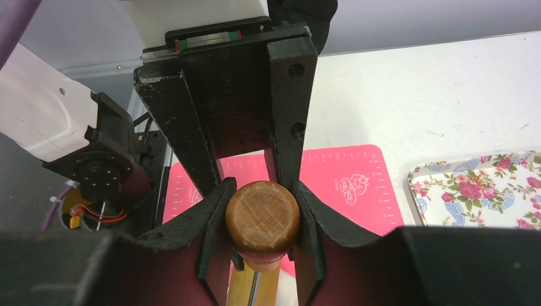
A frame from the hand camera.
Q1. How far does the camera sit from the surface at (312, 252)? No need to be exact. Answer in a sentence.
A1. The scene depth at the surface at (312, 252) is 8 cm.

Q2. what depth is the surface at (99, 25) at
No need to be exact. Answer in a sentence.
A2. The distance from the camera to the surface at (99, 25) is 48 cm.

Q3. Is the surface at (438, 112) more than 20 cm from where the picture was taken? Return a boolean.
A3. true

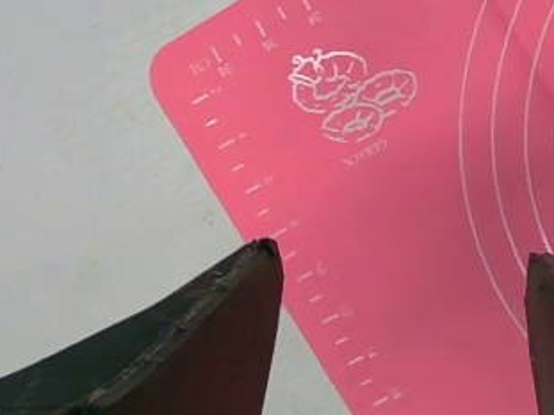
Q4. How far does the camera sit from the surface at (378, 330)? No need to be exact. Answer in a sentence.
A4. The scene depth at the surface at (378, 330) is 30 cm.

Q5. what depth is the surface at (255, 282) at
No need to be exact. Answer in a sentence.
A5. The distance from the camera to the surface at (255, 282) is 14 cm.

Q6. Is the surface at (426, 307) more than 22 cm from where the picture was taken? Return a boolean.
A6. true

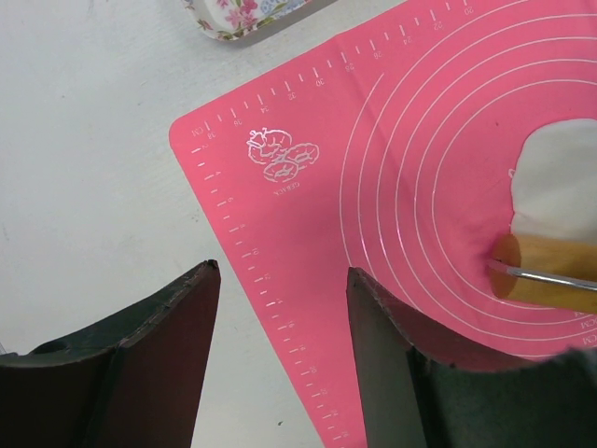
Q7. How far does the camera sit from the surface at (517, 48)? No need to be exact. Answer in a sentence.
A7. The scene depth at the surface at (517, 48) is 24 cm.

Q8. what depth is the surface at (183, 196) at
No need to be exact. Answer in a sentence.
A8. The distance from the camera to the surface at (183, 196) is 27 cm.

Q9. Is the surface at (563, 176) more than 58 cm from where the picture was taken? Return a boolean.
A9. false

